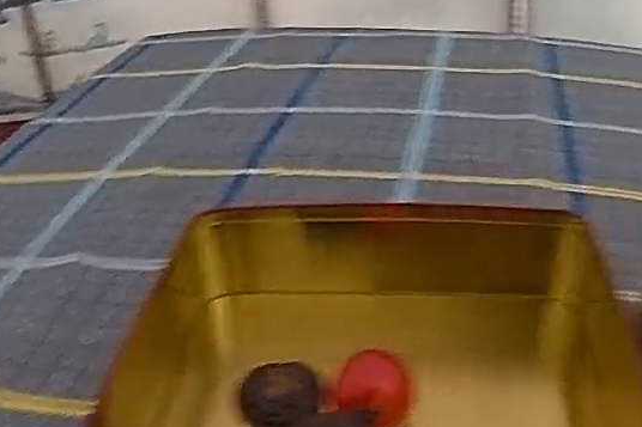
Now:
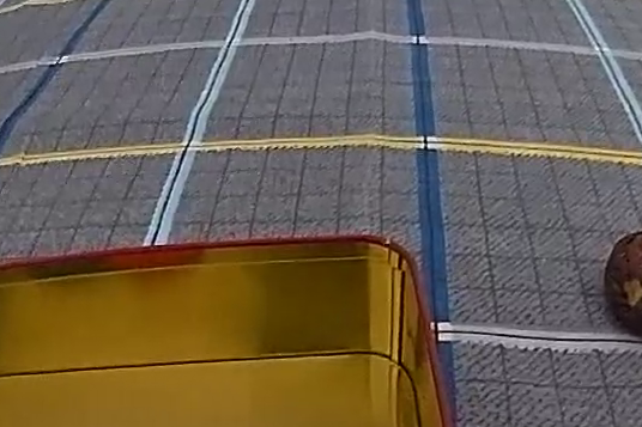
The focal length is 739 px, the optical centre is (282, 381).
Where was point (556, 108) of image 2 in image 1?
out of view
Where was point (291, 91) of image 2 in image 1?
[478, 148]
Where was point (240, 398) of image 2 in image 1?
[469, 315]
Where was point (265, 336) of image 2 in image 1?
[489, 275]
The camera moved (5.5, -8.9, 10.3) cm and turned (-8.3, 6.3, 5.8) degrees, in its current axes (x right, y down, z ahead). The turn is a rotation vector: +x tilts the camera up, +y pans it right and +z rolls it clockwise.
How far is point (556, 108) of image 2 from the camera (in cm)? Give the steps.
In image 1: out of view, so can't triangulate
Estimated depth ~ 31.3 cm
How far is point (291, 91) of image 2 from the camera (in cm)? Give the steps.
In image 1: (478, 148)
Lens distortion: too large to triangulate
Estimated depth ~ 33.6 cm
